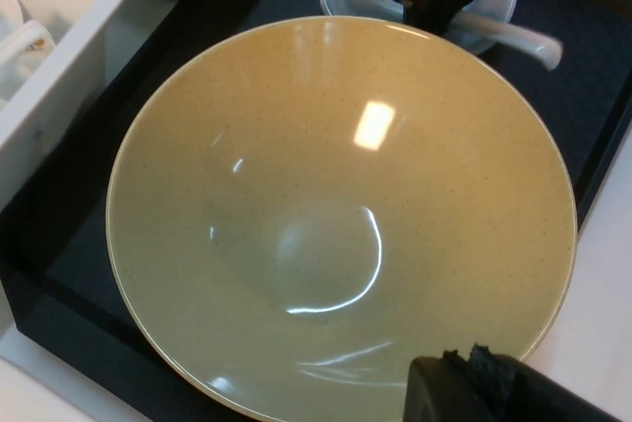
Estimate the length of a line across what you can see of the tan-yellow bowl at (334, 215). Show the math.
True size ~ 21.7 cm
Edges: (141, 332), (532, 109)
Size in pixels = sqrt((532 - 141)**2 + (332 - 109)**2) = 450 px
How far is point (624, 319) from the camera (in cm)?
34.5
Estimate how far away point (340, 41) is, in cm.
34.0
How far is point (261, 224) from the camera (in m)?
0.37
